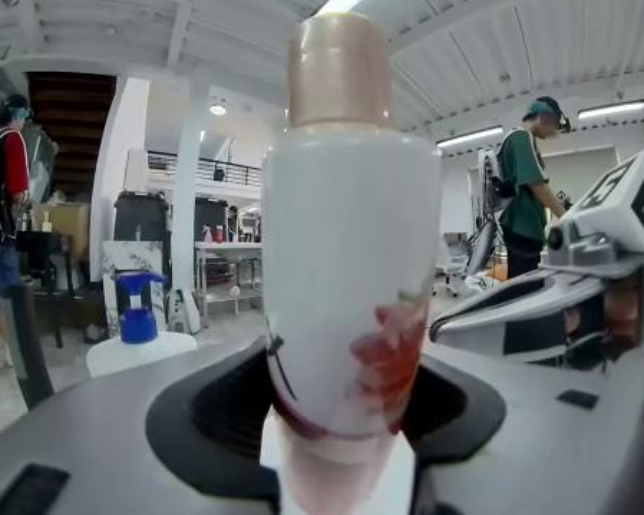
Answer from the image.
Give the depth of the spot at (244,320) relative to the camera. Report lengths in m. Answer in JSON.
=> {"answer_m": 2.31}
Work out how far the bottle at (350,251) is from the camera's viewpoint. Report lengths in m. Answer in JSON.
=> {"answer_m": 0.05}
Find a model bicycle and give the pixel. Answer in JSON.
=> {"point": null}
